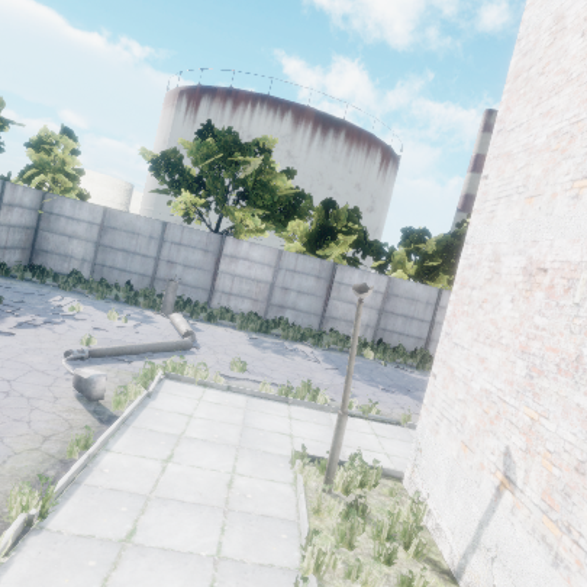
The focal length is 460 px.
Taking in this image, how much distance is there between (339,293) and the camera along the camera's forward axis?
939 inches

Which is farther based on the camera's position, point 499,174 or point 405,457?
point 405,457

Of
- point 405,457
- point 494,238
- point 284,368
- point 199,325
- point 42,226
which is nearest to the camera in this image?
point 494,238

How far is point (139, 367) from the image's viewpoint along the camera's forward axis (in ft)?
38.0

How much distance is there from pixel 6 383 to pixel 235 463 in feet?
15.1

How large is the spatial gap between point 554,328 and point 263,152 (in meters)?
22.8

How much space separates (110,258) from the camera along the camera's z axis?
76.7 feet

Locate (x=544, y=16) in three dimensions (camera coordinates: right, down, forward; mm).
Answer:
(3861, -4242, 6830)

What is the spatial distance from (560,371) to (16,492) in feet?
19.6

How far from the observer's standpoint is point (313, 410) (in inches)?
441

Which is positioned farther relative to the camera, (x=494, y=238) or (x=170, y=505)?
(x=494, y=238)

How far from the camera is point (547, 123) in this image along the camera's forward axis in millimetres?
6040

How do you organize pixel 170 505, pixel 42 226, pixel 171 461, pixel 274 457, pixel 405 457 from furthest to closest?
pixel 42 226, pixel 405 457, pixel 274 457, pixel 171 461, pixel 170 505

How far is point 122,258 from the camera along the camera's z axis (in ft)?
76.7

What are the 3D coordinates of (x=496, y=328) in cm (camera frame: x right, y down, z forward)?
(279, 48, 617)

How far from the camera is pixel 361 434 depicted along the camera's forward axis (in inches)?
407

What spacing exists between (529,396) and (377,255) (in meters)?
23.5

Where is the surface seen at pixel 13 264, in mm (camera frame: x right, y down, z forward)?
(-12573, -1318, 21925)

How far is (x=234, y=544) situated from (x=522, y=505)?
331cm

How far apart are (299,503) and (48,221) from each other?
21308mm

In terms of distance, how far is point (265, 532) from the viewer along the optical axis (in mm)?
5942

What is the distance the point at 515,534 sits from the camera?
4815 mm
